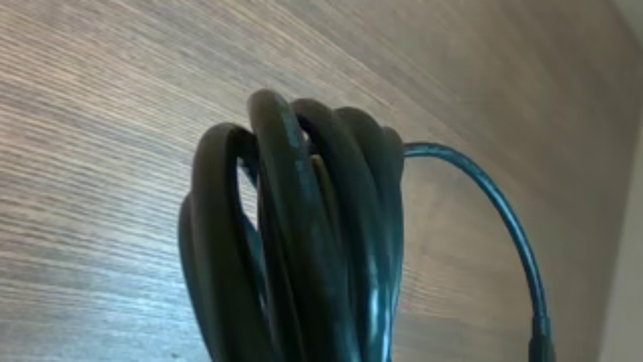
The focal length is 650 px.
The surface at (543, 266) or the surface at (350, 175): which one is farther away from the camera? Format: JSON
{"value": "surface at (543, 266)"}

Estimate depth: the surface at (441, 346). Answer in cm. Roughly is fine. Format: JSON
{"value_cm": 52}

does the camera sit more than 34 centimetres from the surface at (555, 232)
Format: JSON
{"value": true}

What distance is the surface at (601, 340) from the camera at? Answer in cm. Roughly is fine. Format: JSON
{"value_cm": 82}

Figure out whether the surface at (163, 115) or the surface at (268, 67) is nearer the camera. Format: JSON
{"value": "surface at (163, 115)"}

